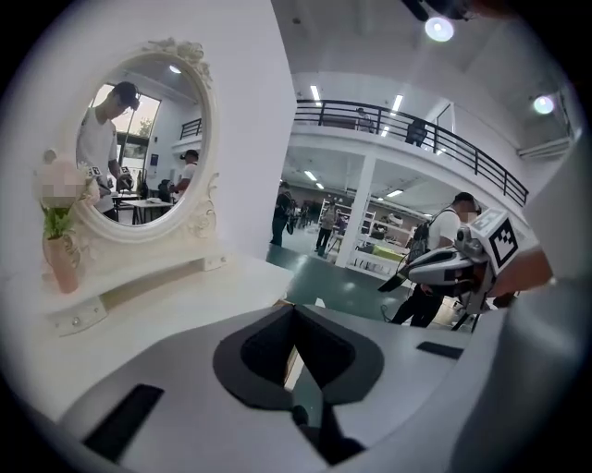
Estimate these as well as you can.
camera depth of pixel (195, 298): 0.35 meters
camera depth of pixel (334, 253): 3.26 meters
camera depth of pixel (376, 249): 3.13 meters
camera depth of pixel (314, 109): 2.43 meters
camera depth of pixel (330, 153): 2.66 meters
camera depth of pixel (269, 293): 0.49 meters
